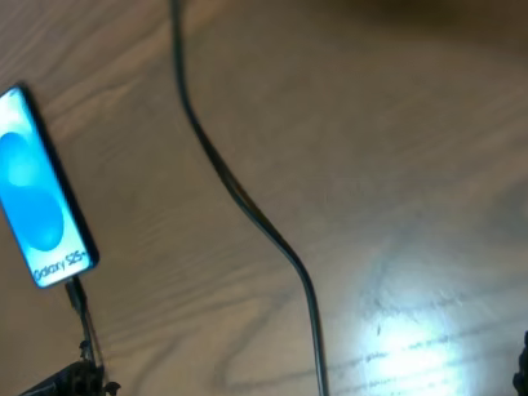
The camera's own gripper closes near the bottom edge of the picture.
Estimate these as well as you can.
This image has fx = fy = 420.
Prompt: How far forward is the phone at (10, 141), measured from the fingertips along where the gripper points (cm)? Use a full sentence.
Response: Measured along the approach axis, the fingertips are short of the phone at (10, 141) by 26 centimeters.

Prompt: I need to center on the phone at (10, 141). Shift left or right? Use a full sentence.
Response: With respect to the fingers, the phone at (10, 141) is located on the left.

